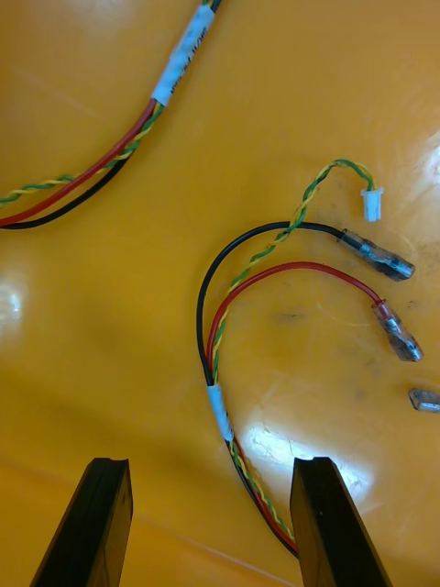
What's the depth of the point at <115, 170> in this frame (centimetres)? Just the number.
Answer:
10.0
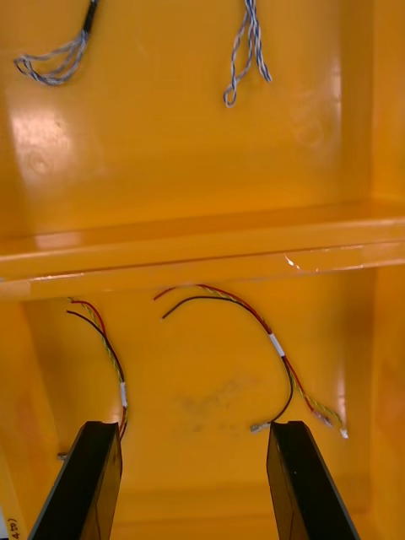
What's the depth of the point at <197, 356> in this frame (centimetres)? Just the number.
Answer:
29.5
